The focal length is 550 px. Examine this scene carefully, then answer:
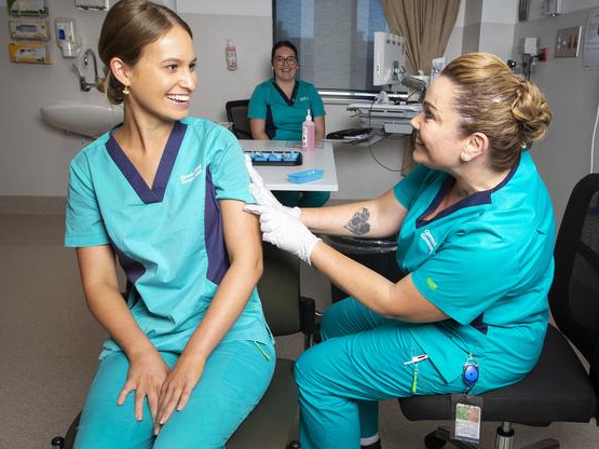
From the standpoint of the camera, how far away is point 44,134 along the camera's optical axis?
4064mm

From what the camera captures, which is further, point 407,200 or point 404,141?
point 404,141

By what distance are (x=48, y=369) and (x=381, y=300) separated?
5.25ft

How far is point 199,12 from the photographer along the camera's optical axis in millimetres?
3877

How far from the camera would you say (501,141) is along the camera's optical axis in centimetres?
108

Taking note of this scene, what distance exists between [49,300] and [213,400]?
6.75 feet

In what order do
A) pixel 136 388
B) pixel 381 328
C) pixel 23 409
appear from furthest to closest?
pixel 23 409, pixel 381 328, pixel 136 388

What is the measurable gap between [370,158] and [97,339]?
256 centimetres

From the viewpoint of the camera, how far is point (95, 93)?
397cm

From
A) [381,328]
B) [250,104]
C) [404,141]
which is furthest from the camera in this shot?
[404,141]

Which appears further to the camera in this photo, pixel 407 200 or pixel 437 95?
pixel 407 200

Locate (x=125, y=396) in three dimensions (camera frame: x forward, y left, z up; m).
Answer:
(1.04, 0.33, -0.33)

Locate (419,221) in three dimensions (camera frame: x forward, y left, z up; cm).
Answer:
(125, -28, 1)

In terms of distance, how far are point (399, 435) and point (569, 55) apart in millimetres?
2108

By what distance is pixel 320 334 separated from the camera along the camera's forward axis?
1618 millimetres

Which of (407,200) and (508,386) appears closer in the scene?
(508,386)

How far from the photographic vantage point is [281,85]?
11.5 feet

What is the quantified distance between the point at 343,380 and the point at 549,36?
264 centimetres

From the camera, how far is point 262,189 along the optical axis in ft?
4.71

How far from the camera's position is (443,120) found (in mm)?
1114

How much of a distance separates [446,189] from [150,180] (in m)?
0.68

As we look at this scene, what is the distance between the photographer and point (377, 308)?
1145mm

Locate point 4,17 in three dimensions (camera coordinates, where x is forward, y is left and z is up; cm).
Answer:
(379, 202, 142)
